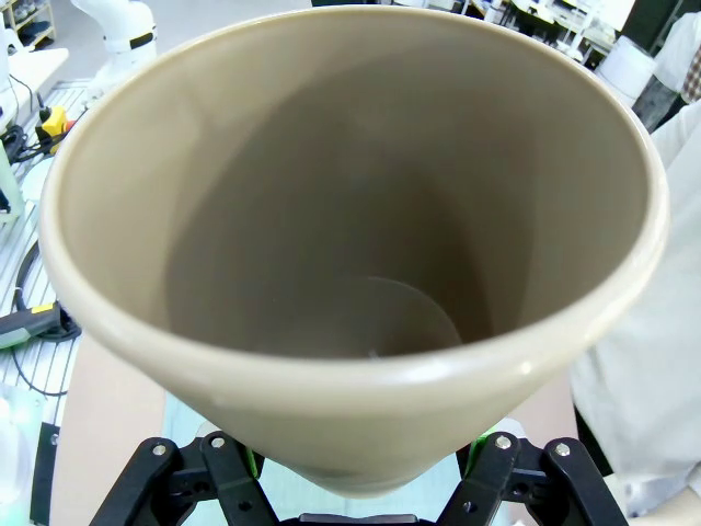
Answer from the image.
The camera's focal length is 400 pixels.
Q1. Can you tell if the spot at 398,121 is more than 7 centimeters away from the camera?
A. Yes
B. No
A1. A. Yes

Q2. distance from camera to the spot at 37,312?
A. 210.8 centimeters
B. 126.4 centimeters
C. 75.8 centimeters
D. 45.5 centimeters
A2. D. 45.5 centimeters

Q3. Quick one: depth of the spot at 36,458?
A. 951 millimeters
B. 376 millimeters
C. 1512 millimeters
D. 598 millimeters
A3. B. 376 millimeters

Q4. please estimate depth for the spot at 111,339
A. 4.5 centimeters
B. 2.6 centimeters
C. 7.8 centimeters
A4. A. 4.5 centimeters

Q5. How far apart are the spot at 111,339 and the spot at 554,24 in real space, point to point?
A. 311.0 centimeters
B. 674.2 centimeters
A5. A. 311.0 centimeters

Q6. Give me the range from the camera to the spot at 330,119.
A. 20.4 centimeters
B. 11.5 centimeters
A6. B. 11.5 centimeters

